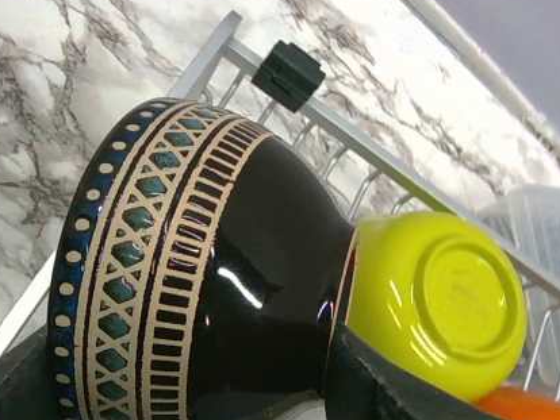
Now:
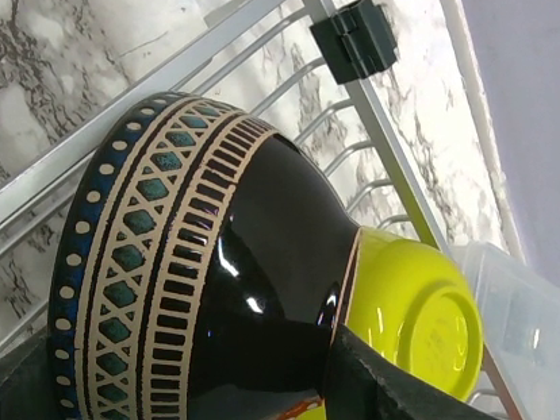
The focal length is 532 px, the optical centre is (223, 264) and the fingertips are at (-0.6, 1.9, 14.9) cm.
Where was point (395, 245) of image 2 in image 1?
[397, 222]
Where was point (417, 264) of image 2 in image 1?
[415, 231]
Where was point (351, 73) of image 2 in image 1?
[297, 101]
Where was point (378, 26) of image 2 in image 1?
[297, 58]
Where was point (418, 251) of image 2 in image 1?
[420, 220]
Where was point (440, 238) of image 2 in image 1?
[459, 201]
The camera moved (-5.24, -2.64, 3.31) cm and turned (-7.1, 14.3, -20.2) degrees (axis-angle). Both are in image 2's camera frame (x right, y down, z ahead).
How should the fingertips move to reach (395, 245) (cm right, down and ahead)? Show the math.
In image 1: (397, 222)
Lens distortion: small
Corrected for the turn = (397, 222) rotated by (7.1, -14.3, 20.2) degrees = (277, 198)
Shift in x = 277 − 395 = -118 px
Pixels from centre = 277 − 223 = 54 px
Depth = (focal length × move right − pixels from centre × move ahead) ÷ shift = (532 × (-5.24) − 54 × 3.31) ÷ (-118) = (-2787.68 − 178.74) ÷ (-118) = -2966.42 ÷ (-118) = 25.1 cm
Right of the camera = (x − centre x) × depth ÷ focal length = (395 − 223) × 25.1 ÷ 532 = 8.1 cm
Down from the camera = (y − centre y) × depth ÷ focal length = (245 − 264) × 25.1 ÷ 532 = -0.9 cm
From the fingertips = (right, down, depth) − fingertips = (8.1, -0.9, 25.1) − (-0.6, 1.9, 14.9) = (8.7, -2.8, 10.2) cm
Between the fingers? no
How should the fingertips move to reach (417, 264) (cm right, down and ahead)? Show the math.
In image 1: (415, 231)
Lens distortion: small
Corrected for the turn = (415, 231) rotated by (7.1, -14.3, 20.2) degrees = (289, 212)
Shift in x = 289 − 417 = -128 px
Pixels from centre = 289 − 223 = 66 px
Depth = (focal length × move right − pixels from centre × move ahead) ÷ shift = (532 × (-5.24) − 66 × 3.31) ÷ (-128) = (-2787.68 − 218.46) ÷ (-128) = -3006.14 ÷ (-128) = 23.5 cm
Right of the camera = (x − centre x) × depth ÷ focal length = (417 − 223) × 23.5 ÷ 532 = 8.6 cm
Down from the camera = (y − centre y) × depth ÷ focal length = (264 − 264) × 23.5 ÷ 532 = 0.0 cm
From the fingertips = (right, down, depth) − fingertips = (8.6, 0.0, 23.5) − (-0.6, 1.9, 14.9) = (9.2, -1.9, 8.6) cm
Between the fingers? no
